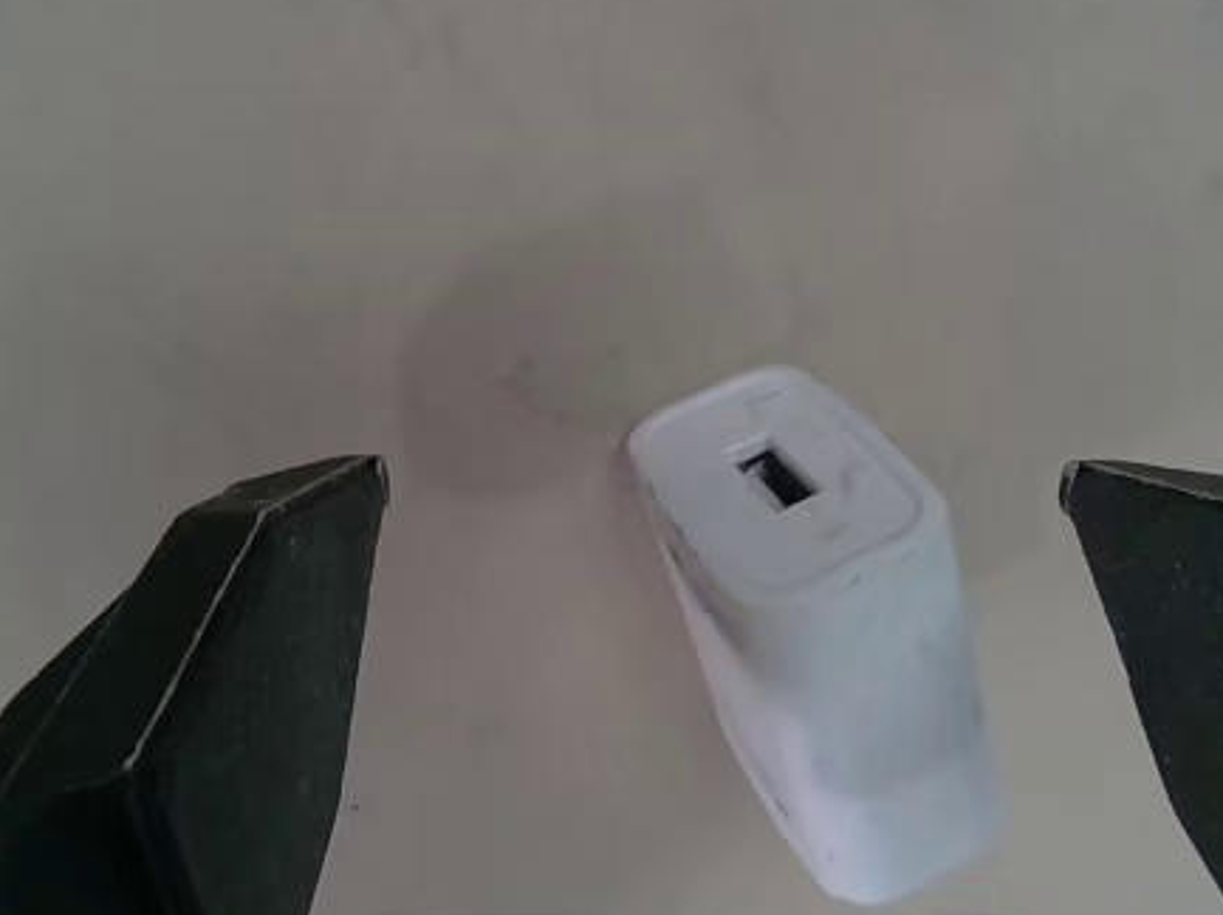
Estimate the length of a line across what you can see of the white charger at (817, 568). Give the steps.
Actual span ≈ 5.8 cm
Edges: (750, 374), (927, 884)
Apparent span = √((927 − 750)² + (884 − 374)²) = 540 px
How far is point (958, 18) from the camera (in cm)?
12.4
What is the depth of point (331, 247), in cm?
11.2
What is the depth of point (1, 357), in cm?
10.6
